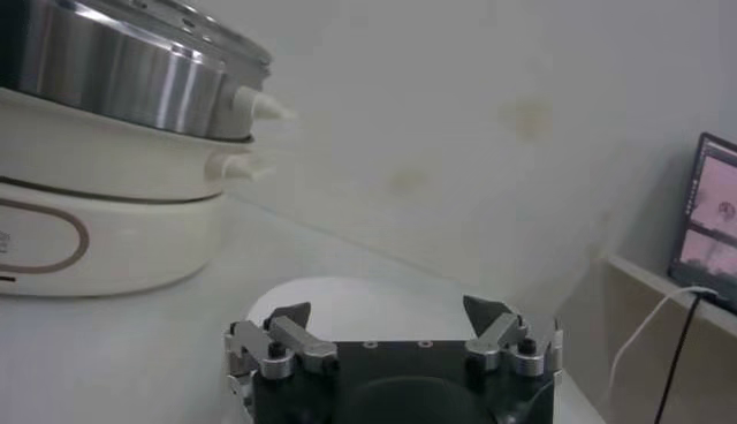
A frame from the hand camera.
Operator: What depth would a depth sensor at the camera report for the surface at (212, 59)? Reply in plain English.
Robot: The camera's distance to the surface at (212, 59) comes out to 30 cm.
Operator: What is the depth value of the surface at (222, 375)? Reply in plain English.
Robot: From the look of it, the surface at (222, 375) is 28 cm from the camera.
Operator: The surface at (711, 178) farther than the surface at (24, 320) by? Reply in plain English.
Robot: The depth offset of the surface at (711, 178) relative to the surface at (24, 320) is 37 cm.
